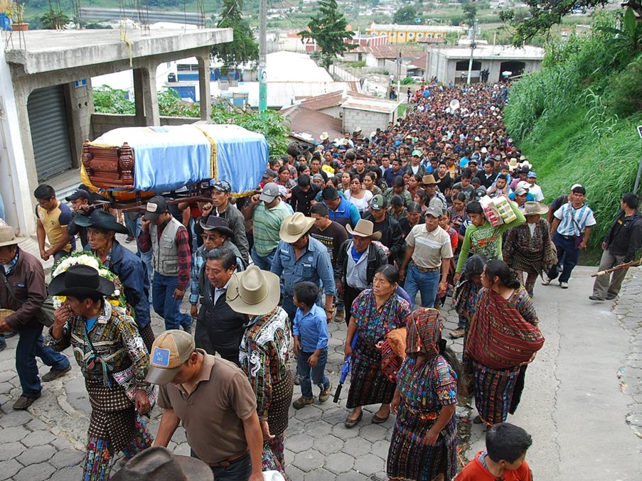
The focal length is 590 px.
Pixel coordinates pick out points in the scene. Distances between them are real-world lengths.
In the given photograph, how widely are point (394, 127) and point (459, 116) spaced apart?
201 inches

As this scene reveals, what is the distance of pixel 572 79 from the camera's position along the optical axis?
20.6 m

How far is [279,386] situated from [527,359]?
1.93 m

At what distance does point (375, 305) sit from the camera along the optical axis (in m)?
4.52

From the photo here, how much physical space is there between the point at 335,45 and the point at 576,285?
6377 cm

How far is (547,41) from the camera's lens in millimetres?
27176

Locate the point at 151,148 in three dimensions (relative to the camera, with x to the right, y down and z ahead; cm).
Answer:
(-217, -117, 739)

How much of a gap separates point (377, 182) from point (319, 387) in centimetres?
529

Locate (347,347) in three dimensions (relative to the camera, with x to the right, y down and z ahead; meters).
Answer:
(0.21, 0.88, 4.84)

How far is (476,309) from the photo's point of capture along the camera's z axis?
456 centimetres

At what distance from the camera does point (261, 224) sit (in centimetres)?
658

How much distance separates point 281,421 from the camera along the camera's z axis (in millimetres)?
3747

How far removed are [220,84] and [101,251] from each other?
53.8 m

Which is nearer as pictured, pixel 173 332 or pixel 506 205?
pixel 173 332

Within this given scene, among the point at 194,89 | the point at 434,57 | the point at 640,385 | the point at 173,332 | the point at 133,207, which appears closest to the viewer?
the point at 173,332

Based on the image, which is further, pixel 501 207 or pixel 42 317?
pixel 501 207

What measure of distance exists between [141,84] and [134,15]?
5407 mm

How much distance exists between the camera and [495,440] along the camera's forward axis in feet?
9.58

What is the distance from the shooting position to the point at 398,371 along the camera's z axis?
13.3ft

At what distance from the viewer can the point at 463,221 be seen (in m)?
7.69

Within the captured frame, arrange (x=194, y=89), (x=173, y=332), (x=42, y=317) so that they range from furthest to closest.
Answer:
1. (x=194, y=89)
2. (x=42, y=317)
3. (x=173, y=332)

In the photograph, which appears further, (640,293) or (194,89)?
(194,89)

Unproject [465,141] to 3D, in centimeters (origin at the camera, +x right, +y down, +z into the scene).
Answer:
(525, -361, 2187)
